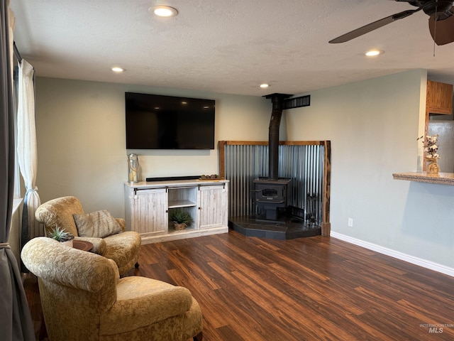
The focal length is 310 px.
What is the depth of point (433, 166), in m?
3.691
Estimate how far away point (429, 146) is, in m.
3.652
